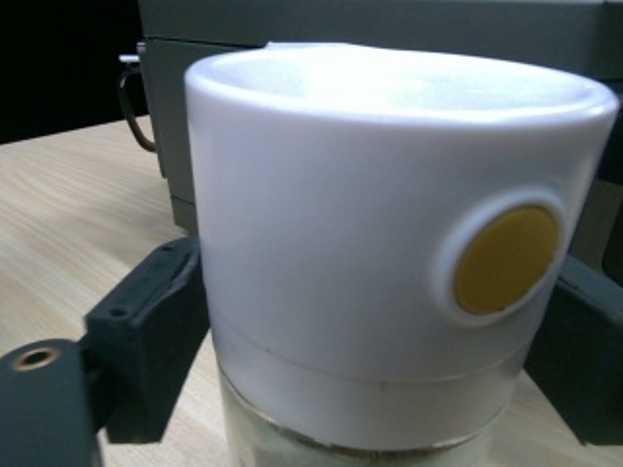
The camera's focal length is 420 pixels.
**For my depth test, please say which of the spot at pixel (x=252, y=392) and the spot at pixel (x=53, y=193) is the farther object.**
The spot at pixel (x=53, y=193) is the farther one.

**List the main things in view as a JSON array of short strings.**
["container with a white top", "black gripper jaws", "dark grey box-like object", "light wood surface"]

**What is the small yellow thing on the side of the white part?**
A round button or spot

**Need the closer of the spot at pixel (x=146, y=55) and the spot at pixel (x=261, y=279) to the camera.**
Closer: the spot at pixel (x=261, y=279)

**The shaker at (x=390, y=253) and the spot at pixel (x=106, y=421): how much farther off is the second one?**
21mm more distance.

**hey which is further back, the spot at pixel (x=583, y=395) or the spot at pixel (x=125, y=150)**
The spot at pixel (x=125, y=150) is the more distant one.

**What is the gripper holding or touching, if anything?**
The gripper's jaws are on either side of a container with a white top, and seem to be holding it.

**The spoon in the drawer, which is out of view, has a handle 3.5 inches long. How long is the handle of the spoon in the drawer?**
3.5 inches

